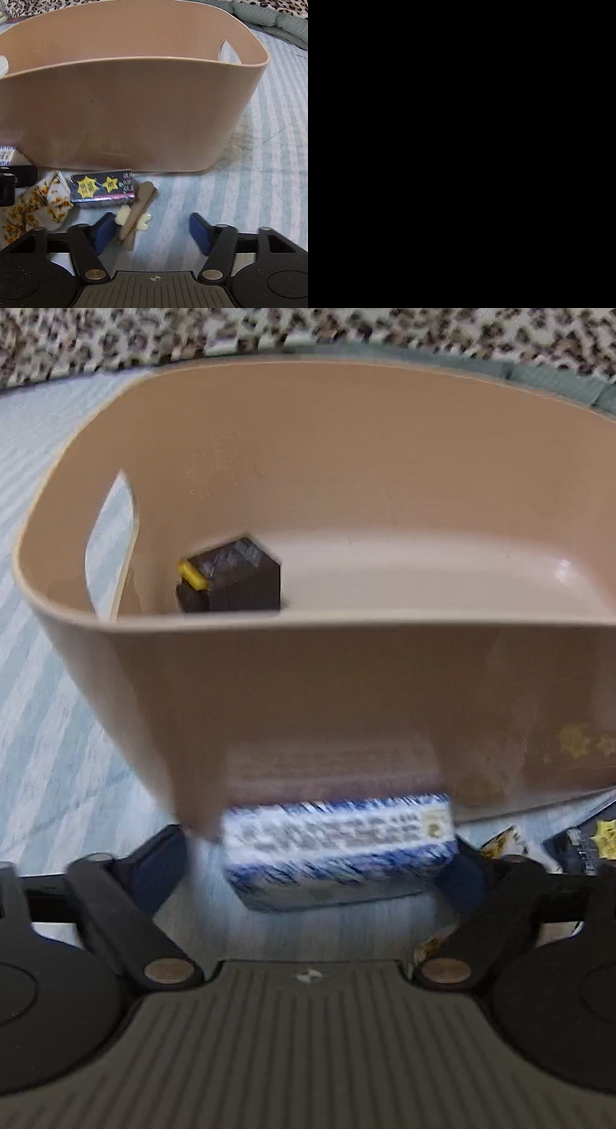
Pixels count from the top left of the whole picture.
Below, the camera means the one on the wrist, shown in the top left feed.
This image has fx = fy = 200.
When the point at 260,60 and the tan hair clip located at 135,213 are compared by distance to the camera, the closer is the point at 260,60.
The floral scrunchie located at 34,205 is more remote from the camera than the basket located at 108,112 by 24 millimeters.
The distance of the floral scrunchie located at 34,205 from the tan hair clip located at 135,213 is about 84 millimeters.
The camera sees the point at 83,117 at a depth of 114 millimeters.
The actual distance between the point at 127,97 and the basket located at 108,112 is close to 16 millimeters.
